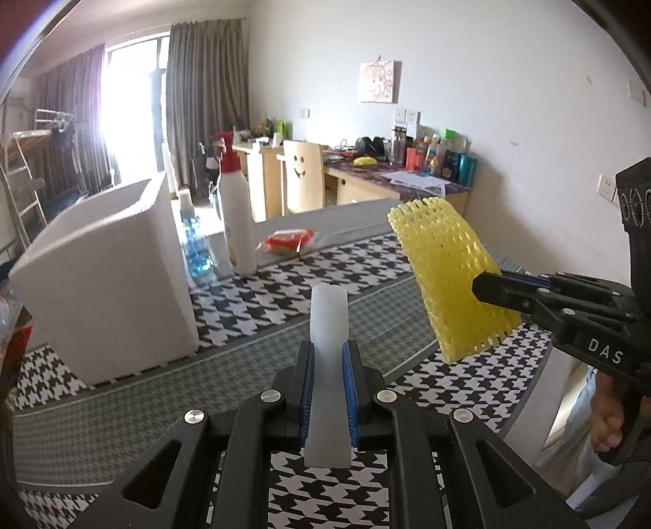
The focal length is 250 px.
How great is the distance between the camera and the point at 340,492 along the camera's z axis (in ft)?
0.451

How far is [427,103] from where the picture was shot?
99.5cm

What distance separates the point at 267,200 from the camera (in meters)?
1.784

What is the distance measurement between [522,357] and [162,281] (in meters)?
0.397

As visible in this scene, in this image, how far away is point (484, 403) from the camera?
0.194 m

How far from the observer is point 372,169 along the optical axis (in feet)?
3.286

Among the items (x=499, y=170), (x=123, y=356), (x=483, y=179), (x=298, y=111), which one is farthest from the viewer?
(x=298, y=111)

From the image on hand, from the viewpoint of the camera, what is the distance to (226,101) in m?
2.610

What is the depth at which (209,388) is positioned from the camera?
0.666 feet

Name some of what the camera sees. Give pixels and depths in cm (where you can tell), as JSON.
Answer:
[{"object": "white foam strip", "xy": [328, 322], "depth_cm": 14.8}, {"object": "sleeve", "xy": [444, 265], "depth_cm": 15.2}, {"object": "clear blue bottle", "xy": [195, 240]}, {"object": "red snack packet", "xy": [289, 240], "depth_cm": 38.6}, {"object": "open white foam box", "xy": [106, 277]}]

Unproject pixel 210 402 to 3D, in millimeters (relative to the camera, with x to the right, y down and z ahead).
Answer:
(-107, 108, 191)

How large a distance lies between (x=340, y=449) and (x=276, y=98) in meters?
3.012

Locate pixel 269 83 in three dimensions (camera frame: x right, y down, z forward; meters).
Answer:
(-0.678, -2.319, 2.161)

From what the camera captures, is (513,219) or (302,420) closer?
(302,420)

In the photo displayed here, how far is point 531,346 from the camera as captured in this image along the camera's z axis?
248 millimetres

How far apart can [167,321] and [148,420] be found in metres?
0.100

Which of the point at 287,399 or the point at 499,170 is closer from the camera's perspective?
the point at 287,399

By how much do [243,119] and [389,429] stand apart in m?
3.879
